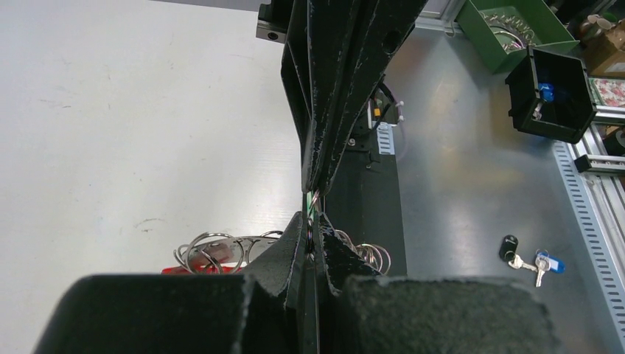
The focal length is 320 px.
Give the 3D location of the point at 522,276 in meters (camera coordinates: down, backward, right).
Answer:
(0.157, -0.518, 0.338)

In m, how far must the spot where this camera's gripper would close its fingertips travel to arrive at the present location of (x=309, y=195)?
0.018

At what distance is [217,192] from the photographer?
20.08 inches

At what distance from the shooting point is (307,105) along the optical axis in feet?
0.533

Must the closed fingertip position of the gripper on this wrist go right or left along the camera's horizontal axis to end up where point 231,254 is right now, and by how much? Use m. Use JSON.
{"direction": "left", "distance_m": 0.118}

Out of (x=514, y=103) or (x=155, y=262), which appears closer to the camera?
(x=155, y=262)

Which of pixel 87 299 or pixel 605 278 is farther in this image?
pixel 605 278

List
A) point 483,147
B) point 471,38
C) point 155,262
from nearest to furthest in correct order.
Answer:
point 155,262 < point 483,147 < point 471,38

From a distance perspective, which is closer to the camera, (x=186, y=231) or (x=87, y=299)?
(x=87, y=299)

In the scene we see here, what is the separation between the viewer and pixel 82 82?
56.2 centimetres

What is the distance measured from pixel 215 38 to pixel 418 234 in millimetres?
542

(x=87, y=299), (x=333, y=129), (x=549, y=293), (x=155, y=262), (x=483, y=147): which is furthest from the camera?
(x=483, y=147)

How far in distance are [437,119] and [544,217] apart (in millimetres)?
260

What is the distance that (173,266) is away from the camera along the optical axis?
1.493 feet

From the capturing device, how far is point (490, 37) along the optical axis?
2.226ft

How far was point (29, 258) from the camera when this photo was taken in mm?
436

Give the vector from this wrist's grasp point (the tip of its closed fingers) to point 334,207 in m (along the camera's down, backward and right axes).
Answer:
(0.026, -0.377, 0.032)

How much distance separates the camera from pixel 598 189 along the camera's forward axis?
61.0 centimetres

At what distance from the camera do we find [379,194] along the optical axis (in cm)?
54.5

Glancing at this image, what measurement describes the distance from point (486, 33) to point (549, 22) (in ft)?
0.580

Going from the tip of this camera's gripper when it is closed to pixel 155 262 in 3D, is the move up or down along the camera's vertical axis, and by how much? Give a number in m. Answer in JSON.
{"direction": "down", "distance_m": 0.099}

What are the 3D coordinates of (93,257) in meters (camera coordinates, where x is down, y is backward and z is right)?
(0.109, -0.446, -0.314)

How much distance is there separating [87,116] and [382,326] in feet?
2.144

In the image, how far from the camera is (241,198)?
511mm

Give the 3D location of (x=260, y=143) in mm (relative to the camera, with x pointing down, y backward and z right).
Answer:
(-64, -557, -98)

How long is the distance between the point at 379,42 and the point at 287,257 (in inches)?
3.76

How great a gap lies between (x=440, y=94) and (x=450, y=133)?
0.095 m
